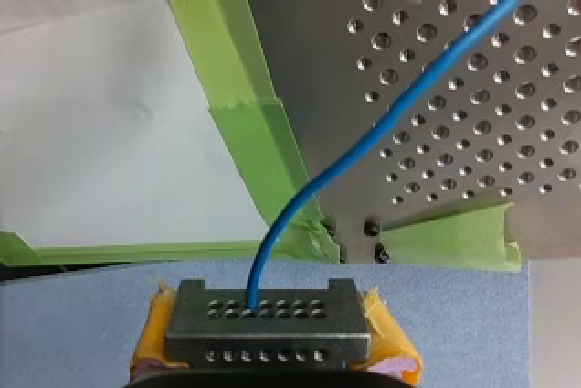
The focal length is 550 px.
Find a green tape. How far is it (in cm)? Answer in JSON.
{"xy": [459, 240], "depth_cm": 34.3}
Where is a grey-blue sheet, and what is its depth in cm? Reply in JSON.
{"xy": [31, 361], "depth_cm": 58.8}
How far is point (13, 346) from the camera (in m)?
0.580
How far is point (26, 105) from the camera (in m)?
0.357
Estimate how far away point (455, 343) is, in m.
0.492
